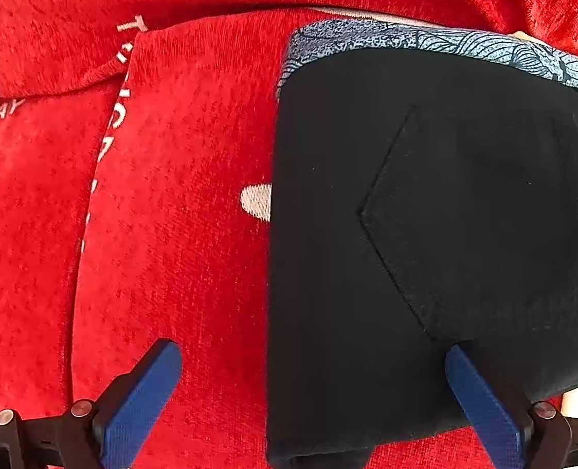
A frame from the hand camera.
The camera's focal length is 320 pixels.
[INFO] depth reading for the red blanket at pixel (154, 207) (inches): 8
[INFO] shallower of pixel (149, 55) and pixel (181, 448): pixel (181, 448)
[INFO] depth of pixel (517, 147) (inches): 5
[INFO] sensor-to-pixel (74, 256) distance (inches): 8
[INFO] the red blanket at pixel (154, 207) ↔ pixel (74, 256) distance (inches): 4
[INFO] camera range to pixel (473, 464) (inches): 5
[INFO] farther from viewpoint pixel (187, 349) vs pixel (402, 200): pixel (187, 349)
